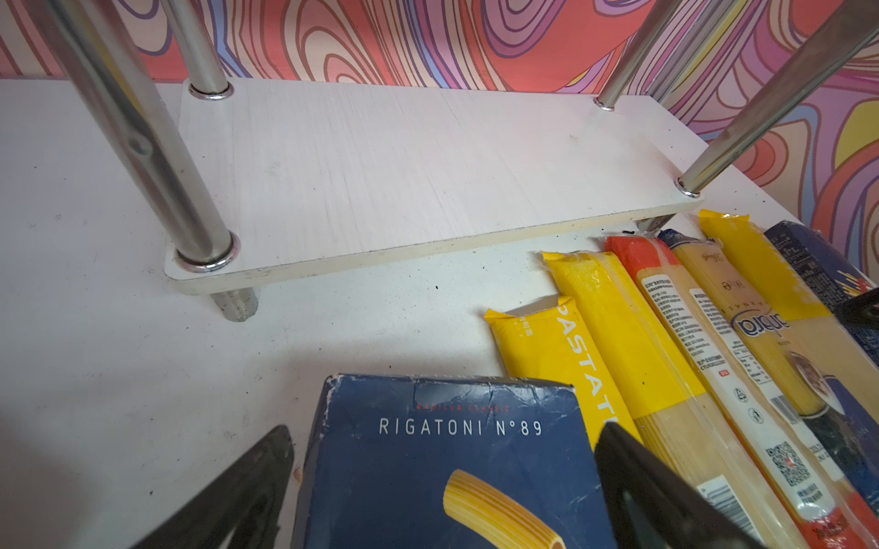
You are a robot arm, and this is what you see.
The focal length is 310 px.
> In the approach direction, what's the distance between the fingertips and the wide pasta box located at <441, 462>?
Around 30 millimetres.
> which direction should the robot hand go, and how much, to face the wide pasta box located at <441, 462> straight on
0 millimetres right, 53 millimetres down.
